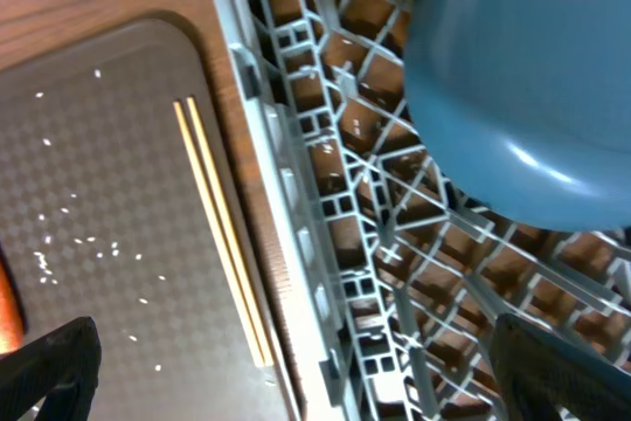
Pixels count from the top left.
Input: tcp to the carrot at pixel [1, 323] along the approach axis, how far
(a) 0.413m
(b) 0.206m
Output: b
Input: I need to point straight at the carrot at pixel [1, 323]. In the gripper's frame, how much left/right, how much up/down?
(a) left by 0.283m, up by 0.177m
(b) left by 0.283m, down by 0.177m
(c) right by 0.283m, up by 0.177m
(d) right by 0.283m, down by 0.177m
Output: b
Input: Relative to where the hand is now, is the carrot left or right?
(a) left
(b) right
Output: a
